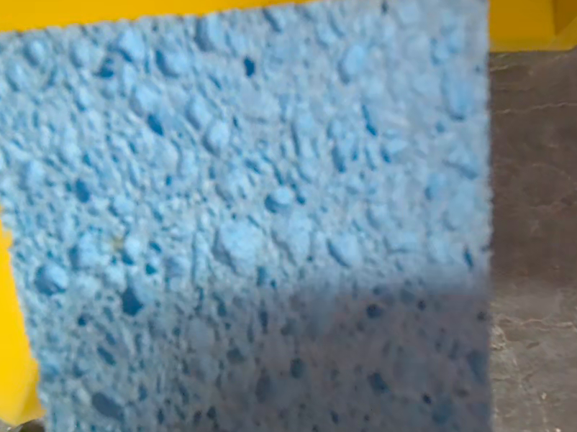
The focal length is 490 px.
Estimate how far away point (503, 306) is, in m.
0.209
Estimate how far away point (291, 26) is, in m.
0.071
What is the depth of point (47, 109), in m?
0.071
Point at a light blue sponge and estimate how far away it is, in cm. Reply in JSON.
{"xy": [242, 165], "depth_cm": 7.3}
